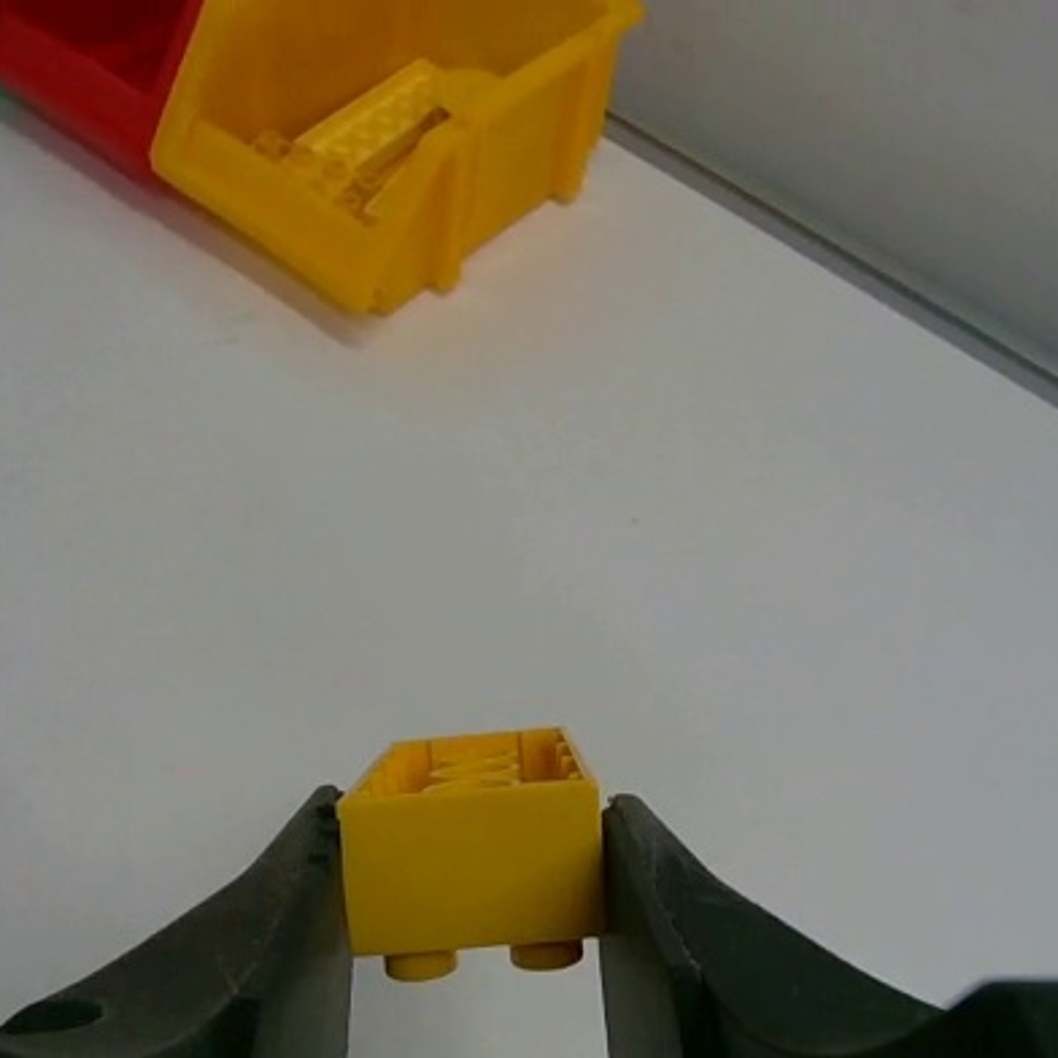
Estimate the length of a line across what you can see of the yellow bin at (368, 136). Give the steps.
Real span ≈ 18.5 cm
Edges: (152, 156), (587, 156)
Span in the image = 587 - 152 = 435 px
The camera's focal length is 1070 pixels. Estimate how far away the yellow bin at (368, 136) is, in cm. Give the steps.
Distance = focal length * real span / span in the image = 1070 * 18.5 / 435 = 45.5 cm
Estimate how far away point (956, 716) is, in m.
0.358
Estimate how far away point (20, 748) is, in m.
0.322
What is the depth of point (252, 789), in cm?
32.2
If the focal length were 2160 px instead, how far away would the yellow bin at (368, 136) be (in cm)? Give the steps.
Distance = focal length * real span / span in the image = 2160 * 18.5 / 435 = 91.9 cm
